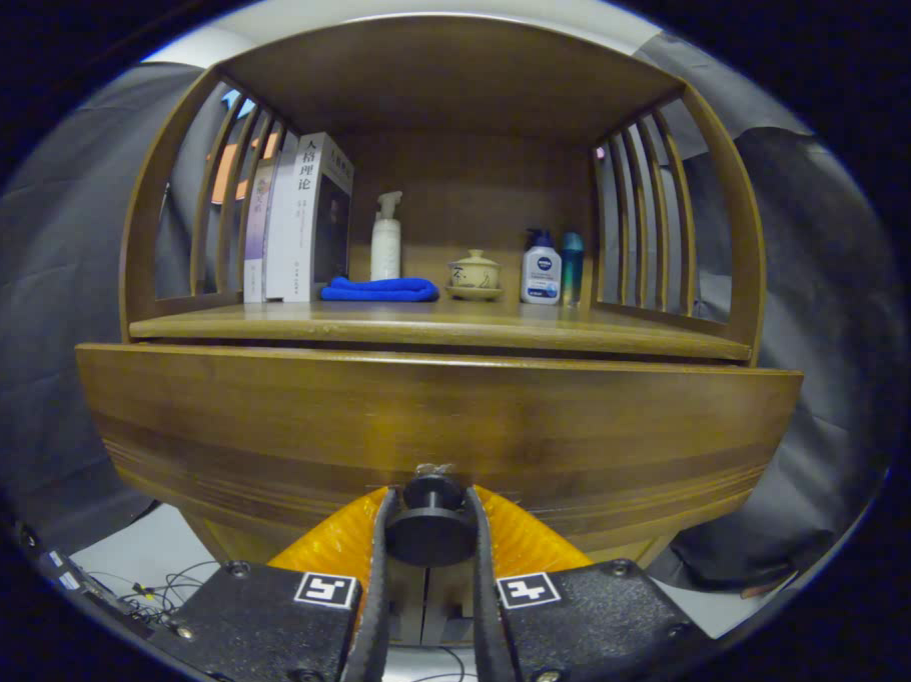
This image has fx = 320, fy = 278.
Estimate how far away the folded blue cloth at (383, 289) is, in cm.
38.4
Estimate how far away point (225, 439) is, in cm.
14.2
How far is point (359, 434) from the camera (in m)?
0.138
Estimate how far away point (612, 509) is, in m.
0.151
